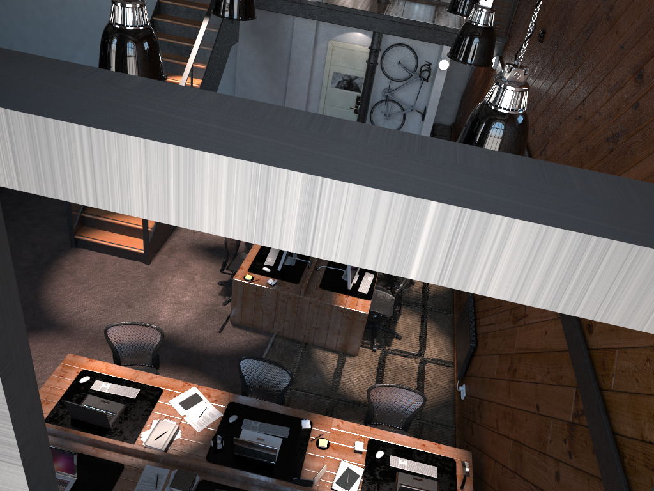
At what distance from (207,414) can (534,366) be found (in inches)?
117

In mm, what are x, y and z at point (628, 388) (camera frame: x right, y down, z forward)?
(1610, 762, 3022)

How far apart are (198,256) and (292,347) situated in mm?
2273

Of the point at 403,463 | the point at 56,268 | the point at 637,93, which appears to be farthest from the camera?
the point at 56,268

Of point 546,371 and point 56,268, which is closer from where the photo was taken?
point 546,371

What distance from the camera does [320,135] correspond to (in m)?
0.40

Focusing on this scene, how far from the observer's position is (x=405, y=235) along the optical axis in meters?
0.36

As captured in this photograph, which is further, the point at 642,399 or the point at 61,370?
the point at 61,370

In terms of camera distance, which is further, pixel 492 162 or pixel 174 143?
pixel 492 162

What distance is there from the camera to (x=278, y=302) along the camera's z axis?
713cm

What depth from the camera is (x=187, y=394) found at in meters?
5.51

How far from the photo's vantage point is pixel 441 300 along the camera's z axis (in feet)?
28.1

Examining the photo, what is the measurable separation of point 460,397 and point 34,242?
6.34 metres

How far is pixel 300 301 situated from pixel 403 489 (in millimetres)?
2834

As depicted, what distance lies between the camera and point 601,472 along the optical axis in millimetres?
3007

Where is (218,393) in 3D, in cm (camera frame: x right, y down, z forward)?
(-107, 146, 559)

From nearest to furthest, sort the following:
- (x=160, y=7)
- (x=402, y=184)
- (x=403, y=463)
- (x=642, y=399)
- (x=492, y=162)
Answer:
1. (x=402, y=184)
2. (x=492, y=162)
3. (x=642, y=399)
4. (x=403, y=463)
5. (x=160, y=7)

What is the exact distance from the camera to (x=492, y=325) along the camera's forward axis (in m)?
6.16

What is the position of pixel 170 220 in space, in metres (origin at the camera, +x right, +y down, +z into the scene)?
(-0.11, -0.02, 0.39)

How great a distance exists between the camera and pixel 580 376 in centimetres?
353

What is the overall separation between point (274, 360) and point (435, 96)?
6.36 m

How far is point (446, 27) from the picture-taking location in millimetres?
9427

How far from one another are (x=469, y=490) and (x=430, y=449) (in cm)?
49
